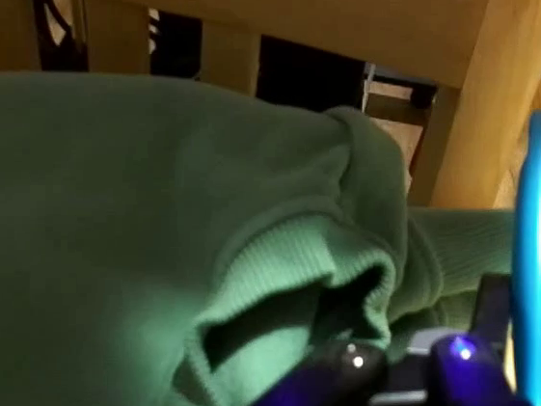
**What's the distance to the point at (210, 115) from the camera position in cm? Tell me briefly.**
Close to 20.9 cm.

**In terms of distance to the camera, which is greater: the point at (109, 136) or the point at (383, 301)? Tell me briefly.**
The point at (109, 136), I'd say.

**How far would I have to move to get from the point at (225, 111) to the point at (383, 301) in a straight line in cm? Tell me briefly.**
Around 7.2 cm, point to point.

**Depth check: which is nearer the camera, the point at (225, 111) or the point at (161, 398)? Tell me briefly.**
That would be the point at (161, 398).

